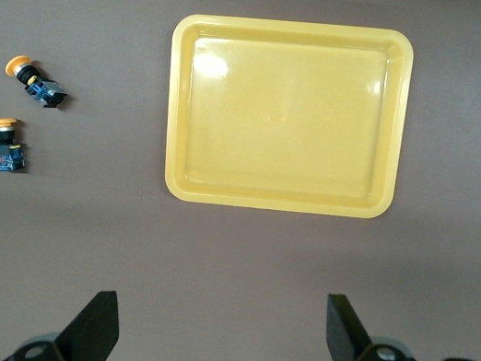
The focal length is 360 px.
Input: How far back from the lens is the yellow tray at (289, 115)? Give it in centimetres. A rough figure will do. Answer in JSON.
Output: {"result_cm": 53}
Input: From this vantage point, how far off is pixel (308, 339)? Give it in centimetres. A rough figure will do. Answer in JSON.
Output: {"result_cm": 58}
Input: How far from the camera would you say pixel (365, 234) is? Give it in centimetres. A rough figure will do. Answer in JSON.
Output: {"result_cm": 55}
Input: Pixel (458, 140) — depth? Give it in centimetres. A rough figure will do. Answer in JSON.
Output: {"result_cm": 51}
